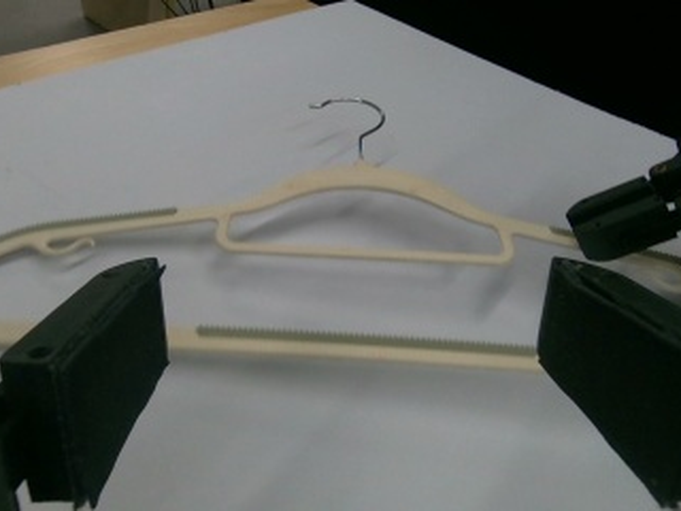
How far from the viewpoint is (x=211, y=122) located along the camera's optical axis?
1.102ft

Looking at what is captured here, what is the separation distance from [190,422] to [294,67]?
1.105 feet

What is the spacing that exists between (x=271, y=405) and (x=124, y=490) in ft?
0.21

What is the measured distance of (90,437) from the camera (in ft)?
0.22

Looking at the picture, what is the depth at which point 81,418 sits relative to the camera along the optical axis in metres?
0.06

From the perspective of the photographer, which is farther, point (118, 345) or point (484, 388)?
point (484, 388)

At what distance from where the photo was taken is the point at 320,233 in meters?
0.27

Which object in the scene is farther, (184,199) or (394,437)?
(184,199)

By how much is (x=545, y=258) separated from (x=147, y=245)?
0.24 meters

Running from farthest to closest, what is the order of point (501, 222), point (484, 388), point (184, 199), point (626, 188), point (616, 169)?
point (616, 169) > point (501, 222) > point (184, 199) > point (626, 188) > point (484, 388)

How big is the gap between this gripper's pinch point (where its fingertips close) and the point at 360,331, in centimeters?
12.1

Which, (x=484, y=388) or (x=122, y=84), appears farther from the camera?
(x=122, y=84)

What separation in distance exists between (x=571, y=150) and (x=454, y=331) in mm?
236

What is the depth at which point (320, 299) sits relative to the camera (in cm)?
24.0

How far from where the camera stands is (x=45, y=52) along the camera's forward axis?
1.335ft

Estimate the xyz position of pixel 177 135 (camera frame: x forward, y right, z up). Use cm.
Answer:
(31.8, -11.5, 8.5)

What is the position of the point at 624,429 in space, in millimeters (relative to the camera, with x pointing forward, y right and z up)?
(78, 46, -28)

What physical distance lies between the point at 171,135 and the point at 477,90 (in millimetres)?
288

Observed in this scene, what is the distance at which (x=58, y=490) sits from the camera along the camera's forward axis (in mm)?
62

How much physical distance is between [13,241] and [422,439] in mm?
225

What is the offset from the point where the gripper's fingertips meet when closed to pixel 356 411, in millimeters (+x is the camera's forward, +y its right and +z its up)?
(87, 6, -60)

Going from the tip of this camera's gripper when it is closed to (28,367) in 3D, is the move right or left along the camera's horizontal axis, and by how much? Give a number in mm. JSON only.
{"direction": "left", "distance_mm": 42}

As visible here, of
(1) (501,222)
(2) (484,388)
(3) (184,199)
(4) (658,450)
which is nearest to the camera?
(4) (658,450)

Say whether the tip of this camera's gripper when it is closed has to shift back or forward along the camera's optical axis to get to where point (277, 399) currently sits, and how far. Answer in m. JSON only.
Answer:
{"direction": "forward", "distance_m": 0.084}

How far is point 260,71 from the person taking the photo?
0.40 meters

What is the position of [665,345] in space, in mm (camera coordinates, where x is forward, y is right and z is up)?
(70, 47, -13)

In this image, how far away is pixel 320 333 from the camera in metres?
0.22
